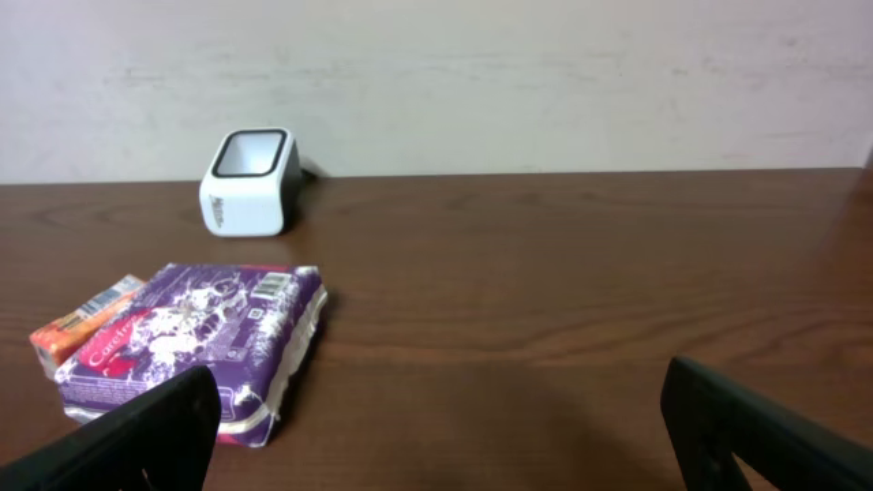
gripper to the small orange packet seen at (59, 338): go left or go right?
left
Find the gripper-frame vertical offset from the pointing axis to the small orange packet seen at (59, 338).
down: 0.103 m
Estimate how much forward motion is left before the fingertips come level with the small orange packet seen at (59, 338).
roughly 0.159 m
